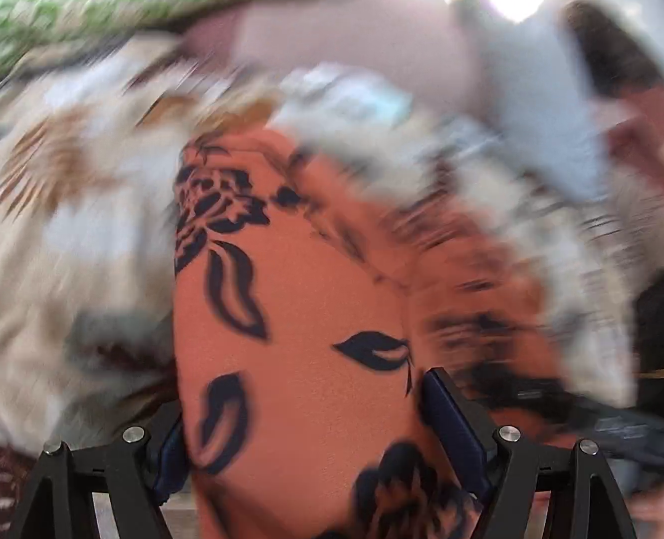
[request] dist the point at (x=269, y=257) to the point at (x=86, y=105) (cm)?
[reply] Approx. 32.9 cm
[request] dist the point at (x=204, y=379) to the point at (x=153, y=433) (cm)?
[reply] Approx. 2.3 cm
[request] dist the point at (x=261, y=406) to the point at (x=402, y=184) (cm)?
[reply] Approx. 29.0 cm
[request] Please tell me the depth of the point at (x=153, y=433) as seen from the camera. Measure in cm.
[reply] Approx. 6.5 cm
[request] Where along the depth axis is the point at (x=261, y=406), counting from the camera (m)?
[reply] Approx. 0.073 m
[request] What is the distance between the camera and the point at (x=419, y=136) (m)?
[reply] Approx. 0.413 m
